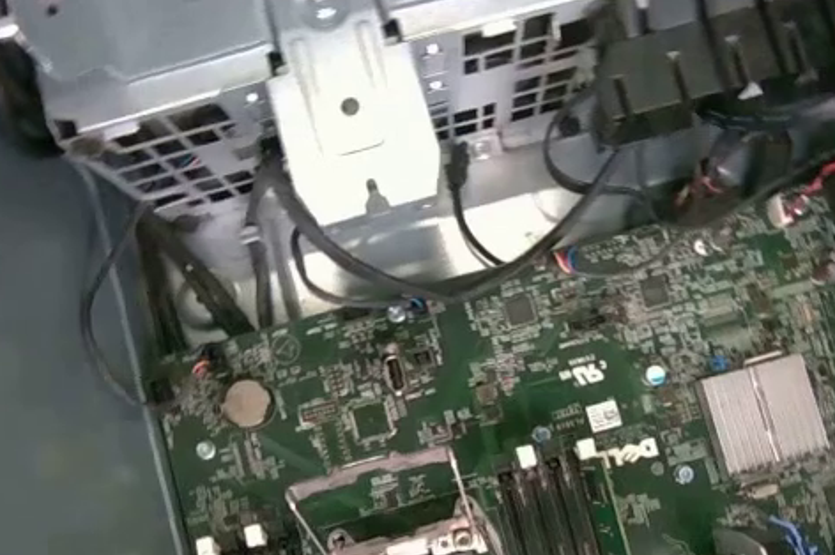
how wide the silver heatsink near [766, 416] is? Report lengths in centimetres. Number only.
4.4
